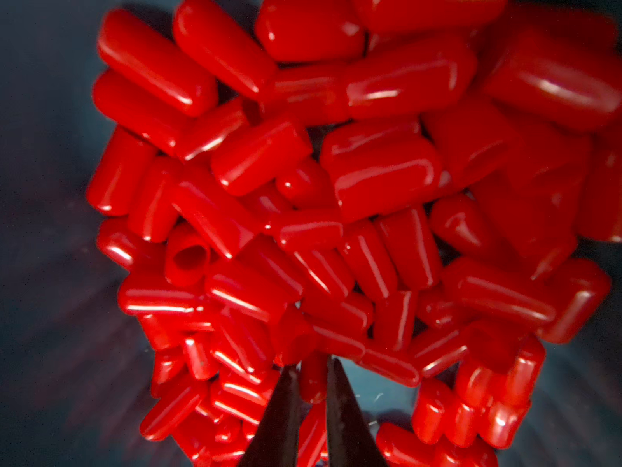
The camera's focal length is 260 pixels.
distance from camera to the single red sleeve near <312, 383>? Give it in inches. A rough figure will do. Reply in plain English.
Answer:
The depth is 4 in.
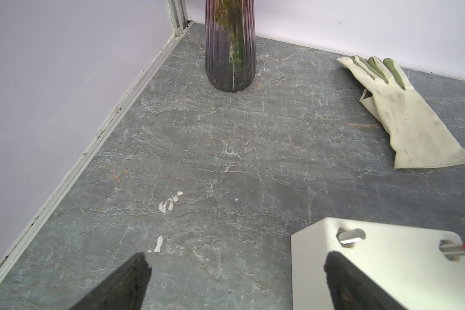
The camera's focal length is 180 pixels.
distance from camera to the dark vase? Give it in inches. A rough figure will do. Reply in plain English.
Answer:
The depth is 12 in.
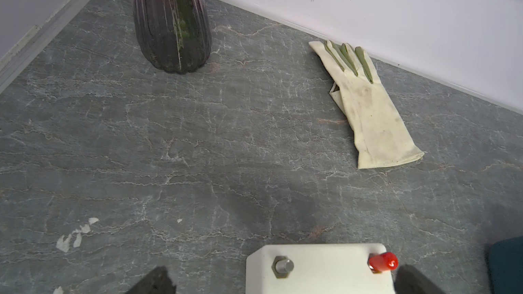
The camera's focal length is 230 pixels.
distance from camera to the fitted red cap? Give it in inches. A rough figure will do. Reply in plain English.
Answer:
The depth is 7 in.
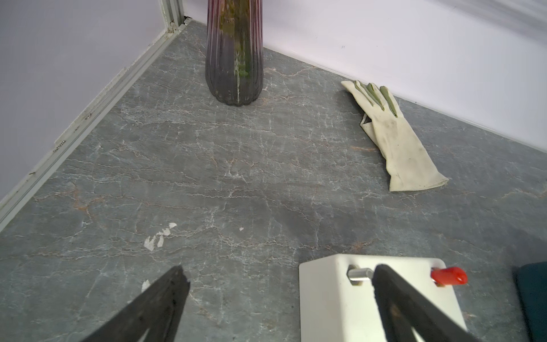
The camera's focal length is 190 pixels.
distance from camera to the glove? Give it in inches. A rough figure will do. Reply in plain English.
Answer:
The depth is 15 in.
